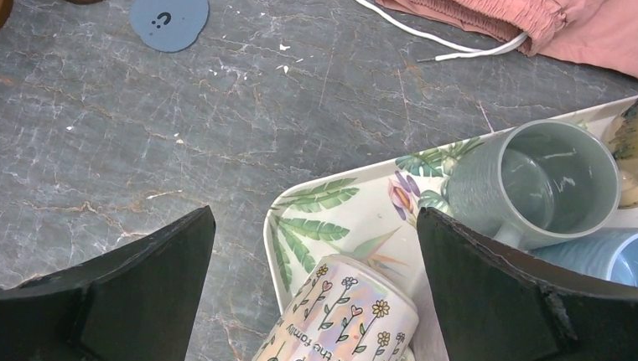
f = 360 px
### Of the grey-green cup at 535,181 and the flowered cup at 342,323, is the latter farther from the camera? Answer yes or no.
No.

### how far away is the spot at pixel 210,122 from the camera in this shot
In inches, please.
About 14.1 in.

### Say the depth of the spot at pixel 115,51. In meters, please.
It's roughly 0.371 m from the lens.

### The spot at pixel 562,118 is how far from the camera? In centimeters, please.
Looks like 35.2 cm.

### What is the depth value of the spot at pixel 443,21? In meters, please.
Approximately 0.380 m.

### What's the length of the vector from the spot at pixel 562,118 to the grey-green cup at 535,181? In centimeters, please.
Estimated: 7.6 cm.

